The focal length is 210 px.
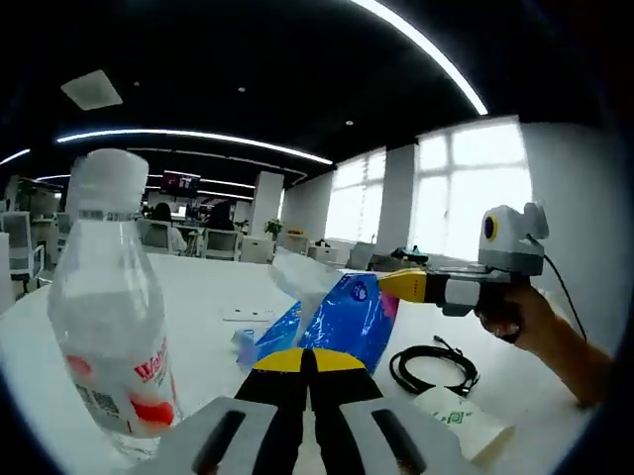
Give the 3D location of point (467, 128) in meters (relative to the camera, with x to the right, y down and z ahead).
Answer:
(2.288, -1.831, 2.097)

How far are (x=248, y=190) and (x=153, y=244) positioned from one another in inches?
151.76

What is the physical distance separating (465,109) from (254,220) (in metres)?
5.300

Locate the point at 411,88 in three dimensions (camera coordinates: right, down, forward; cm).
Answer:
(143.0, -237.9, 213.5)

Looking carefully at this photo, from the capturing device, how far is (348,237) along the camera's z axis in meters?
4.374

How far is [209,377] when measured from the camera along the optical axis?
0.173 m

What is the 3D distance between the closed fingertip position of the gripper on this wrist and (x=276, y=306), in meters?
0.333

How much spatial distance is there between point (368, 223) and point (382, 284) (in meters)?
3.897

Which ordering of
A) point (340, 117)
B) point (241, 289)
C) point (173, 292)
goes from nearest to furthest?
1. point (173, 292)
2. point (241, 289)
3. point (340, 117)

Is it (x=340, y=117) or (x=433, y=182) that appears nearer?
(x=433, y=182)

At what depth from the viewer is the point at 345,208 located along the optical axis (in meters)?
4.602

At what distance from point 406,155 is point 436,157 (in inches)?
23.13

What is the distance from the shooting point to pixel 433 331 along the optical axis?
1.240 ft

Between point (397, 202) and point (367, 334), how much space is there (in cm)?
348.6

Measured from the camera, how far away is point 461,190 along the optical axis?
227.8cm

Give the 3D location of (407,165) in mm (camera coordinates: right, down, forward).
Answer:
(1579, -1431, 3088)

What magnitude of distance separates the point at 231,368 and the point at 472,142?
344.4 cm

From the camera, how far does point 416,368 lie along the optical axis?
236 millimetres

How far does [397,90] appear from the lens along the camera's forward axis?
2.268m

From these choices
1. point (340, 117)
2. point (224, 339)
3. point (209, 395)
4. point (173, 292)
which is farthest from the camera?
point (340, 117)

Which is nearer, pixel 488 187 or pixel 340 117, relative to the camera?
pixel 488 187

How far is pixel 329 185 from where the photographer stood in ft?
16.609

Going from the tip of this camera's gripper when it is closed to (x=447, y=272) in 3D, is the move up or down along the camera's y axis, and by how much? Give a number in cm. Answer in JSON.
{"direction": "up", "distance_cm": 2.9}

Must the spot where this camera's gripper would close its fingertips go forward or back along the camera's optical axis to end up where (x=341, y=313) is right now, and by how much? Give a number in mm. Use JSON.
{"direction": "forward", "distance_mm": 44}

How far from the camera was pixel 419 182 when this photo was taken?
9.700 ft

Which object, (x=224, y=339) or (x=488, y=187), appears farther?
(x=488, y=187)

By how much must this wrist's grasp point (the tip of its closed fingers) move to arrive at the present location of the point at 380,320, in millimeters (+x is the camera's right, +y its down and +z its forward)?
(62, 12, 48)
